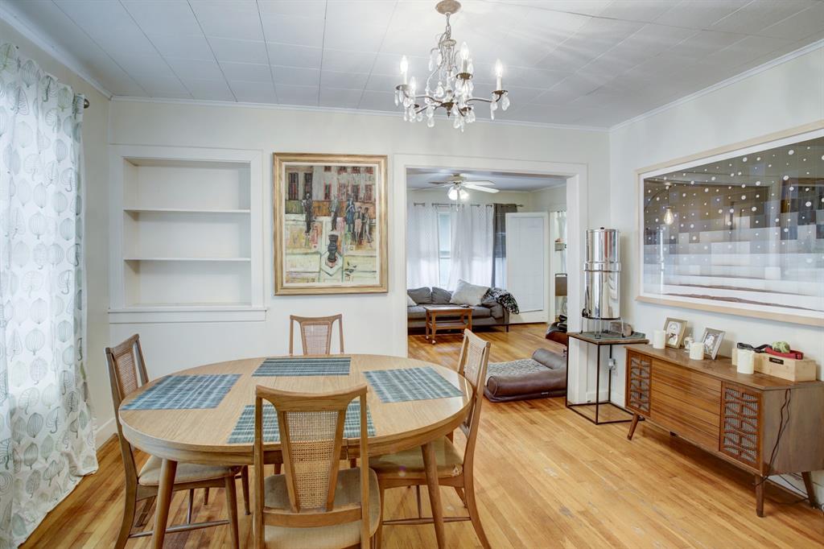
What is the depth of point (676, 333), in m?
3.281
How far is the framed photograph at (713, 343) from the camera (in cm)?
293.8
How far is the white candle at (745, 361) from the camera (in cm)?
254.9
